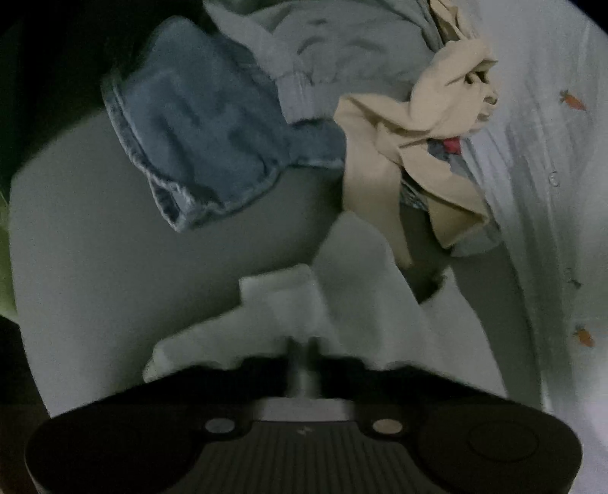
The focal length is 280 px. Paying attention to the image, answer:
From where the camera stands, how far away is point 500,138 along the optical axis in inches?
15.73

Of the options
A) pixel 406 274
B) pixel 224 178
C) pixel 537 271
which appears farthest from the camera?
pixel 537 271

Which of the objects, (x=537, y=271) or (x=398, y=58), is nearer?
(x=398, y=58)

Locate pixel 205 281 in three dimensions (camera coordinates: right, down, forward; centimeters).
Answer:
(-6.6, 0.9, 19.0)

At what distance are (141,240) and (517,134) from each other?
604mm

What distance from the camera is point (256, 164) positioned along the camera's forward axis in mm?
214

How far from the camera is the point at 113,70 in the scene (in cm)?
17.3

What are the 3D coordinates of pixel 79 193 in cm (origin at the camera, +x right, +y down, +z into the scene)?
(-16.9, -5.8, 16.2)

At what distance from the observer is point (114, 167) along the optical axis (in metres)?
0.178

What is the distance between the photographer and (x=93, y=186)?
16.8 centimetres

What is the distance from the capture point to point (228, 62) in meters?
0.173

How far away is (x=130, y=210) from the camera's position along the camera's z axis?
17.8 centimetres

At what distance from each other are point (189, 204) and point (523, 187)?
0.552 meters

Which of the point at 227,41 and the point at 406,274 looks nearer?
the point at 227,41

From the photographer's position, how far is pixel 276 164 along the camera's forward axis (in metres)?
0.225

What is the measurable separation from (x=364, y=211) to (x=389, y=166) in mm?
65

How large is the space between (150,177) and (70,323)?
0.120 metres

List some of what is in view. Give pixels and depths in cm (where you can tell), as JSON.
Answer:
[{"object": "light grey-blue garment", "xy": [334, 42], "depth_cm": 21.8}, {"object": "white garment", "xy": [341, 301]}, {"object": "white carrot-print fabric", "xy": [547, 151]}, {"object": "blue denim garment", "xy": [197, 141], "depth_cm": 19.4}, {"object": "beige garment", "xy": [414, 125], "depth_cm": 22.1}, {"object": "grey table", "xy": [114, 266], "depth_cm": 16.5}]
